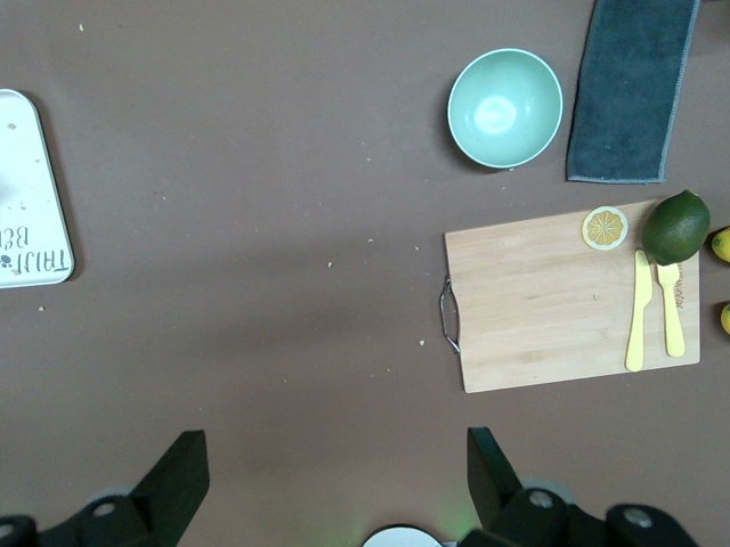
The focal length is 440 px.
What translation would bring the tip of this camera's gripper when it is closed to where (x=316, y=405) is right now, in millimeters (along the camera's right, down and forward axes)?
(-66, 137, 505)

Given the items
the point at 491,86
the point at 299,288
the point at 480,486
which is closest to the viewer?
the point at 480,486

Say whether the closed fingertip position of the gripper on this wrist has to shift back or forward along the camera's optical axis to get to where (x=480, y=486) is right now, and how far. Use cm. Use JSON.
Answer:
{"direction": "back", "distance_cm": 3.4}

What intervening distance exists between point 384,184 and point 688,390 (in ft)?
1.734

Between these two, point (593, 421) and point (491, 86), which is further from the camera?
point (593, 421)

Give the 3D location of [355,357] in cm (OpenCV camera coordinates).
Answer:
(-1.8, 12.0, 64.9)

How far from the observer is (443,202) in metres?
0.594

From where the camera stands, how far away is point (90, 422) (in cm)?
69.4

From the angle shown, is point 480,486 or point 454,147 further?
point 454,147

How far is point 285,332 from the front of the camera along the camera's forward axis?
0.645 metres

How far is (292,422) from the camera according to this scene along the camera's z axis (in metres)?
0.677

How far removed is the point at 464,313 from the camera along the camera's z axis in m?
0.614

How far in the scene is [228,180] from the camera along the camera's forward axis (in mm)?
602

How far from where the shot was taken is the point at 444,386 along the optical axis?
65.1cm

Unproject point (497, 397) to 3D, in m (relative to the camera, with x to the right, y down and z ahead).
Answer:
(0.192, 0.180, 0.649)

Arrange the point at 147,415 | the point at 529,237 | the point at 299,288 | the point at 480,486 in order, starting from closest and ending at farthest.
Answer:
the point at 480,486 → the point at 529,237 → the point at 299,288 → the point at 147,415

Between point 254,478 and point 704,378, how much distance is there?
0.691 meters

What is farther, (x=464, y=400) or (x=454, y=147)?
(x=464, y=400)

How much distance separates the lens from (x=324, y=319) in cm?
63.8

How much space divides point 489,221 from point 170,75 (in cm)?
46.6

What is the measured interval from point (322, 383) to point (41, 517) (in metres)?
0.547

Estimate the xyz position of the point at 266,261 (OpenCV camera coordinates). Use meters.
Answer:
(-0.143, -0.019, 0.624)

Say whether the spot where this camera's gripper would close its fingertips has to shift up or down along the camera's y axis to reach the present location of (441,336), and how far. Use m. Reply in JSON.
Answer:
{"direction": "down", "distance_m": 0.029}

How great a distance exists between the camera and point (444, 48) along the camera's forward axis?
21.78 inches

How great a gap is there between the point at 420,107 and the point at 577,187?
0.233 metres

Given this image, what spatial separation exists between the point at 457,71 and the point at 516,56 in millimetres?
72

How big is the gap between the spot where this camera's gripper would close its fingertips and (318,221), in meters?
0.467
